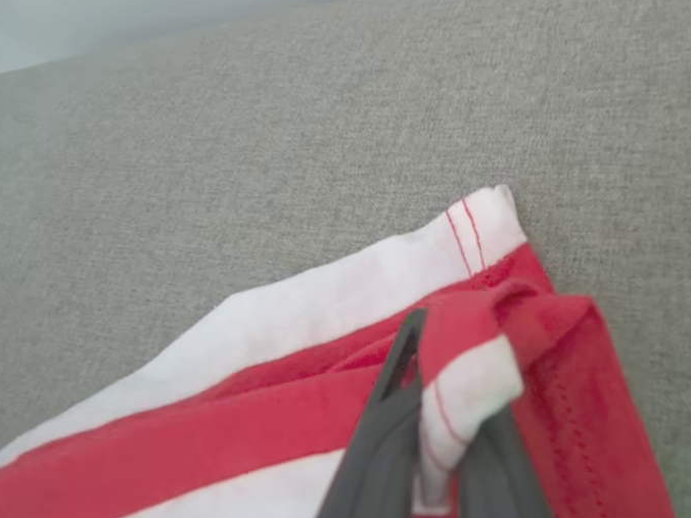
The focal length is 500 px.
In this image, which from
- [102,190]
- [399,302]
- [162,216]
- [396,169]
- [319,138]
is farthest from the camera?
[102,190]

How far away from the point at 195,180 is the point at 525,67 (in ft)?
0.465

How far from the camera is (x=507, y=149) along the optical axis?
6.17 inches

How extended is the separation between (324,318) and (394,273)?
0.084ft

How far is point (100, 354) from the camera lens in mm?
208

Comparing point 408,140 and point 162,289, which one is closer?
point 408,140

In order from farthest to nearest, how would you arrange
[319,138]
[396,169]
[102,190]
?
1. [102,190]
2. [319,138]
3. [396,169]

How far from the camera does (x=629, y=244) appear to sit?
125mm

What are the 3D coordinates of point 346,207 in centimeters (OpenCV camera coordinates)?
(0.0, -1.8, 17.8)

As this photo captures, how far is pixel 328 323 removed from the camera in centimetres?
15.6

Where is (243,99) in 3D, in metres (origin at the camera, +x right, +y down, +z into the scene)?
(-0.044, -0.071, 0.234)

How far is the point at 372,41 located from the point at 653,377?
0.555ft

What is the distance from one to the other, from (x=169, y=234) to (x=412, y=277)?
0.115 metres

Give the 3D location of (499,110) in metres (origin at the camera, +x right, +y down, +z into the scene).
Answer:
(0.052, -0.051, 0.165)

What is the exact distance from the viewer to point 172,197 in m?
0.228

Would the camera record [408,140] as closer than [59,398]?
Yes

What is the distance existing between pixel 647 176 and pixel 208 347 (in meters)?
0.147

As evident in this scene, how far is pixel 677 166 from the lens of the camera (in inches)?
4.98

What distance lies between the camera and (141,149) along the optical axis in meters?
0.256

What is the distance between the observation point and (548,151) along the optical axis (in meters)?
0.149

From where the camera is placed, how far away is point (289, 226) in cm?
18.8

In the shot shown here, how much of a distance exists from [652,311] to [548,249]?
3.3 centimetres

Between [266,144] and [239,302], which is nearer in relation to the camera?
[239,302]
